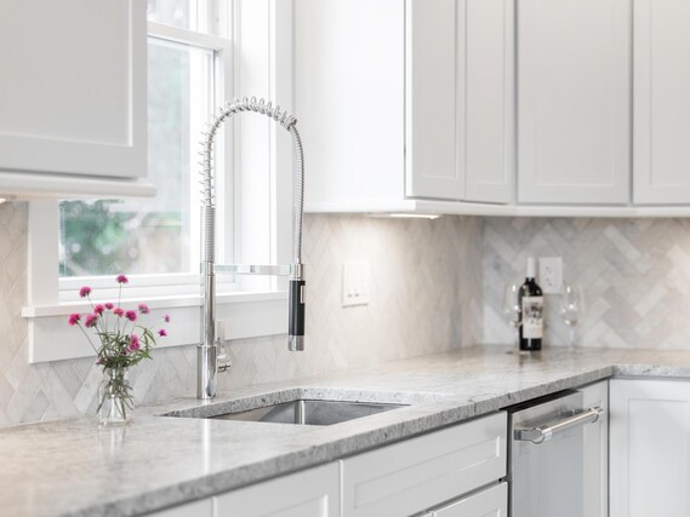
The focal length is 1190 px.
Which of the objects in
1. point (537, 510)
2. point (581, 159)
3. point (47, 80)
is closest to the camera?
point (47, 80)

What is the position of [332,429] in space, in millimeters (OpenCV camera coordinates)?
(-22, 310, 2156)

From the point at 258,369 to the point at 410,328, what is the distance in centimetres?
85

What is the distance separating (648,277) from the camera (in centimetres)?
399

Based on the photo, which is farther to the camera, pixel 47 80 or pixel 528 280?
pixel 528 280

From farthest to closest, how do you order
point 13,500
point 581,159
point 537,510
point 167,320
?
point 581,159, point 537,510, point 167,320, point 13,500

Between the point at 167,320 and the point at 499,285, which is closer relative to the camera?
the point at 167,320

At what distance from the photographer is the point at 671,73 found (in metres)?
3.63

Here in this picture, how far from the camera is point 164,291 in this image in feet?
9.13

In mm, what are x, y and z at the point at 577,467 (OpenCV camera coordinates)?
(634, 571, 3236)

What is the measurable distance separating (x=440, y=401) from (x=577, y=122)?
1.44 meters

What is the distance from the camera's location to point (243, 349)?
2.90 m

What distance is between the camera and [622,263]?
4.02 meters

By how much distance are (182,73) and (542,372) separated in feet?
4.11

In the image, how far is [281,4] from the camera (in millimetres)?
3047

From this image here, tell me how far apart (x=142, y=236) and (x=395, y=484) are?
893 millimetres

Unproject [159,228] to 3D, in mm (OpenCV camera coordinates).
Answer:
(-437, -71, 2804)

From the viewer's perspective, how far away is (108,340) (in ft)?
7.23

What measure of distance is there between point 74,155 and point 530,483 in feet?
5.00

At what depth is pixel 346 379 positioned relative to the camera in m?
3.03

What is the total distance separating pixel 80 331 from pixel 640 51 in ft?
6.84

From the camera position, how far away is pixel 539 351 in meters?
3.89

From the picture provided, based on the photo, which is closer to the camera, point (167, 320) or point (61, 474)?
point (61, 474)
